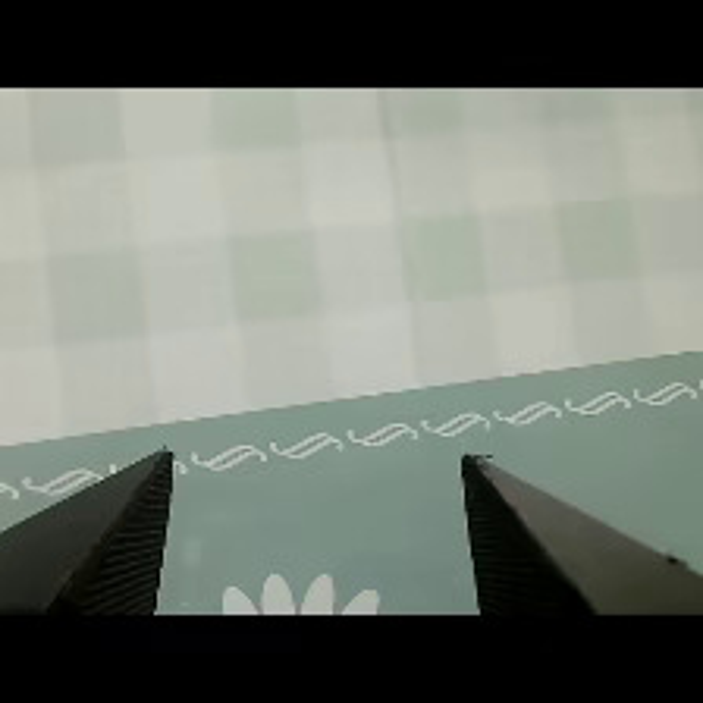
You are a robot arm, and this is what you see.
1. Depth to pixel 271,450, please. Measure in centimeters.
About 33.7 cm
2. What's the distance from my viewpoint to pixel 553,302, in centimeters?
About 36.5 cm
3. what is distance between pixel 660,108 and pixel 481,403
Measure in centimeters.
About 17.9 cm
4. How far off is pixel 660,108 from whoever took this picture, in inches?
About 15.1 in
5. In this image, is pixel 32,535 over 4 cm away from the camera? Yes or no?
Yes
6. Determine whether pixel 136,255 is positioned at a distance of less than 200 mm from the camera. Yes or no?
No
